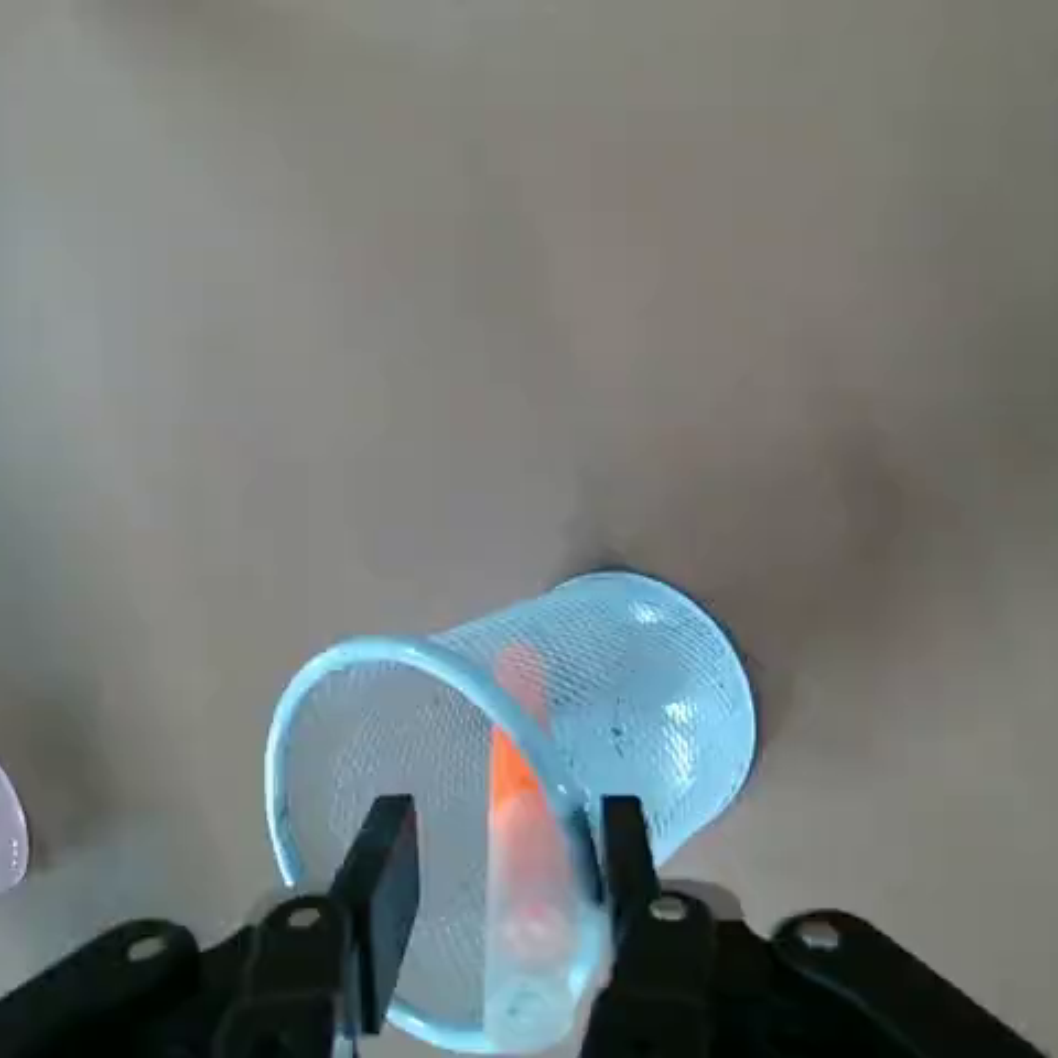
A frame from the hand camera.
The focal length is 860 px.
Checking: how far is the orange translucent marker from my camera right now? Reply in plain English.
153 millimeters from the camera.
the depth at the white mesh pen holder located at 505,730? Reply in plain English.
Roughly 162 millimeters.
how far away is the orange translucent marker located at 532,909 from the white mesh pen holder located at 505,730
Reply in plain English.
Around 32 millimeters.
